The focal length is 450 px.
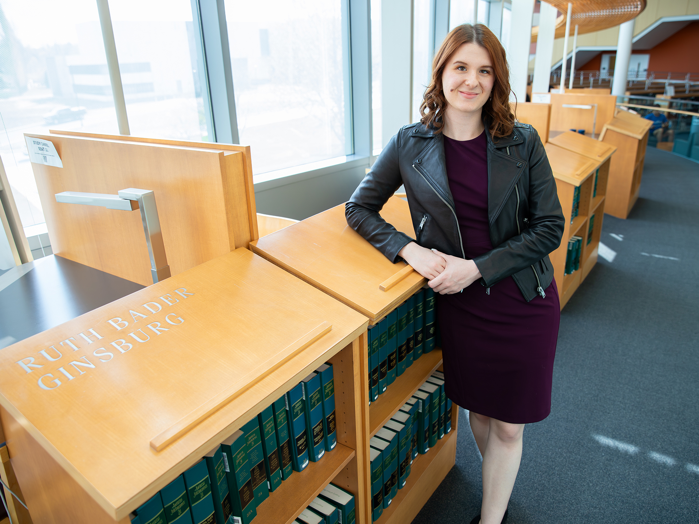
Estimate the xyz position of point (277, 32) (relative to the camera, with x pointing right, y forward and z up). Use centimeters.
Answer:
(-53, 332, 170)

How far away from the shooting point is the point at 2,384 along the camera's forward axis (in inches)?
31.9

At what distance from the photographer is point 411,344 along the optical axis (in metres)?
1.67

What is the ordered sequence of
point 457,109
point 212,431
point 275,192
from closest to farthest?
point 212,431 < point 457,109 < point 275,192

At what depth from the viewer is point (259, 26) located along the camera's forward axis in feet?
10.4

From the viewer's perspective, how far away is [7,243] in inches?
62.2

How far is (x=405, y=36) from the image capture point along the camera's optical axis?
13.0 feet

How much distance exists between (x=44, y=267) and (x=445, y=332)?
1.51m

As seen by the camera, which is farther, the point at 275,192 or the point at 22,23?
the point at 275,192

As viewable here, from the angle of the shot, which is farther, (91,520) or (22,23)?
(22,23)

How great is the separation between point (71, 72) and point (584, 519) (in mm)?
3068

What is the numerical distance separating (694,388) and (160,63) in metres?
3.54

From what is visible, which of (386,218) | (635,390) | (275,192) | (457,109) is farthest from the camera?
(275,192)

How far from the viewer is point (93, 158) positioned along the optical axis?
58.6 inches

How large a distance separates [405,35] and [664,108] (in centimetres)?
659

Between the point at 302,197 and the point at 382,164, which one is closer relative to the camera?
the point at 382,164

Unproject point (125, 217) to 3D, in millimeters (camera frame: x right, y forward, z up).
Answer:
(-737, 1483, 146)

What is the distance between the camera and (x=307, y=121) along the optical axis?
375 centimetres

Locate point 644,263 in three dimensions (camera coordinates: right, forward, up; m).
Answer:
(2.72, 4.16, -0.02)

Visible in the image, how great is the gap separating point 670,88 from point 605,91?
548 centimetres

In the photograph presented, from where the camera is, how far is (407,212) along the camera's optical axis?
1792mm

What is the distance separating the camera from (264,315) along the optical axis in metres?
1.05

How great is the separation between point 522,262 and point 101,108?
89.4 inches
